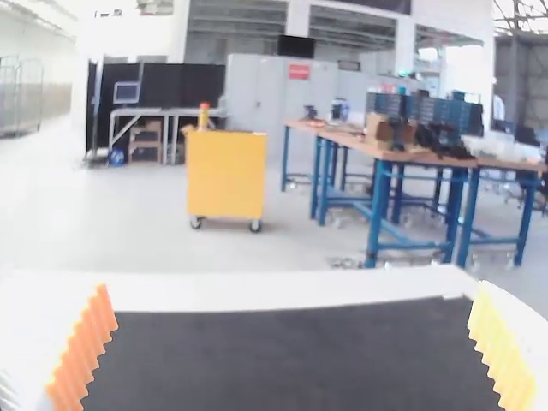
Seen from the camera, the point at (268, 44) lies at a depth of 7.92 meters.
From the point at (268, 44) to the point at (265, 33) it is 0.22 meters.
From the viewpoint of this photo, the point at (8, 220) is 3.65 meters away.
